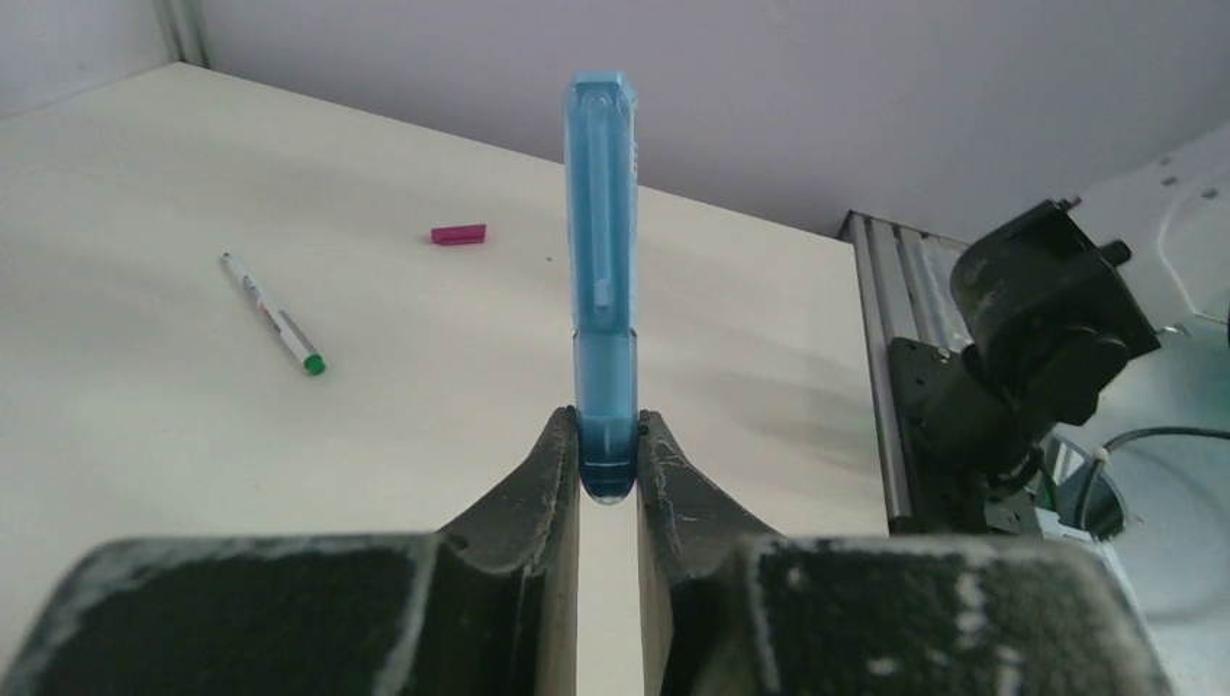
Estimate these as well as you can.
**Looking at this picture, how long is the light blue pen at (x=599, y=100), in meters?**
I make the light blue pen at (x=599, y=100) about 0.081 m.

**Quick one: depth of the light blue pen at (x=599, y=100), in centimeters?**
10.1 cm, roughly.

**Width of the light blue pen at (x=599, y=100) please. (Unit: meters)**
Somewhere near 0.011 m.

